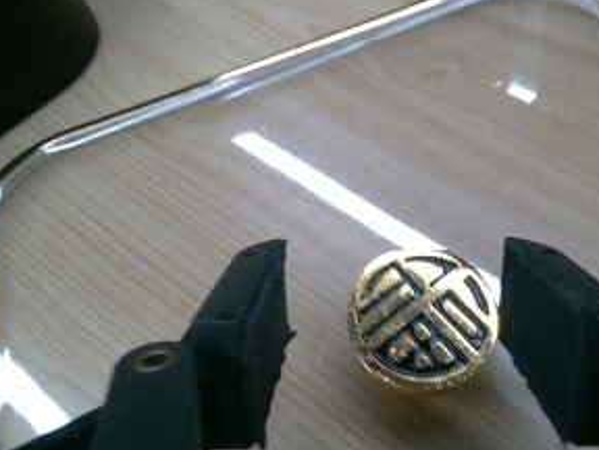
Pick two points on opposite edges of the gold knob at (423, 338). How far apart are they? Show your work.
Physical span: about 2.6 cm
Endpoints: (423, 253), (423, 390)
Span in the image = 390 - 253 = 137 px
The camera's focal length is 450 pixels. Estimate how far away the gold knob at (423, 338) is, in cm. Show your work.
Depth = focal length * physical span / span in the image = 450 * 2.6 / 137 = 8.5 cm
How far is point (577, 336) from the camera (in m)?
0.07
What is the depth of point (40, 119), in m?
0.18
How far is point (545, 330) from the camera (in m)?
0.08
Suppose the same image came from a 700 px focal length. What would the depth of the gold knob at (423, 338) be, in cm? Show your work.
Depth = focal length * physical span / span in the image = 700 * 2.6 / 137 = 13.3 cm
